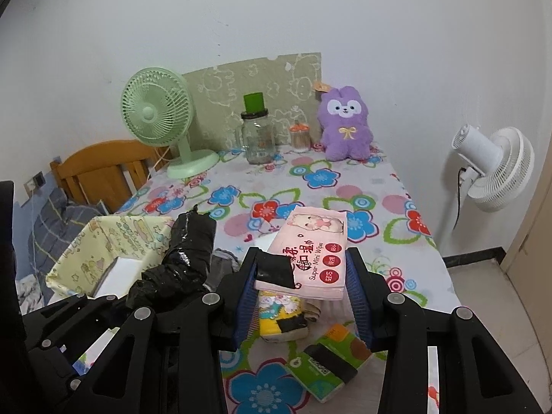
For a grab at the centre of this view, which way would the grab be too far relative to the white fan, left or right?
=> left
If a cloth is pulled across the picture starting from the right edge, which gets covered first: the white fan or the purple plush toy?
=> the white fan
